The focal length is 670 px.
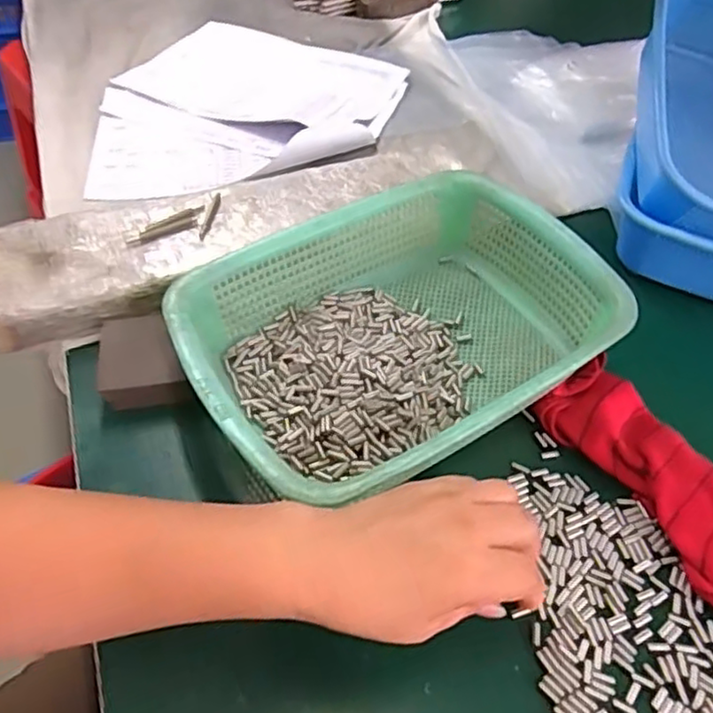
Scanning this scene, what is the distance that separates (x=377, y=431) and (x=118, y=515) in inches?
6.97

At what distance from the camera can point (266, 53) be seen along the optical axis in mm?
836

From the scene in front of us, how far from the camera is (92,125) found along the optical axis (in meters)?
0.73

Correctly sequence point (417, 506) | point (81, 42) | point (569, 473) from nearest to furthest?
1. point (417, 506)
2. point (569, 473)
3. point (81, 42)

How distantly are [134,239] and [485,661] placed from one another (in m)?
0.41

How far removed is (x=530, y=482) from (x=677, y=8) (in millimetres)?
505

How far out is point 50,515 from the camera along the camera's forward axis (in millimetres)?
358

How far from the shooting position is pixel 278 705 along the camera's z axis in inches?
15.02

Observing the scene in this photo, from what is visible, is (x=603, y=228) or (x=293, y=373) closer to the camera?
(x=293, y=373)

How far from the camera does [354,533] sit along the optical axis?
34.9 centimetres

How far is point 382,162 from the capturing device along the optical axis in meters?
0.66

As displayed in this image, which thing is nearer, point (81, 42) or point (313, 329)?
point (313, 329)

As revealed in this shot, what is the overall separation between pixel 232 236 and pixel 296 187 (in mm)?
86

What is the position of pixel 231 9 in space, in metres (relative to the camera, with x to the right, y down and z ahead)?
(-0.169, -0.472, 0.906)

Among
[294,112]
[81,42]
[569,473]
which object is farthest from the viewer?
[81,42]

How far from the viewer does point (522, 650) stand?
0.40 m

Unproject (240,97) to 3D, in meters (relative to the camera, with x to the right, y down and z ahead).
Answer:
(-0.132, -0.296, 0.767)

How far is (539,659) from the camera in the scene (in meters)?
0.39

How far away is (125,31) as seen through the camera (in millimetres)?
883

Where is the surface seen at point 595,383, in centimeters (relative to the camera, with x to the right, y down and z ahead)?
(18.2, 2.0, 50.4)

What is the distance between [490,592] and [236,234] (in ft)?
1.21

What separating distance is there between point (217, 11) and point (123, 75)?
20.4 cm

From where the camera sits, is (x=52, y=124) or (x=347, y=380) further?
(x=52, y=124)
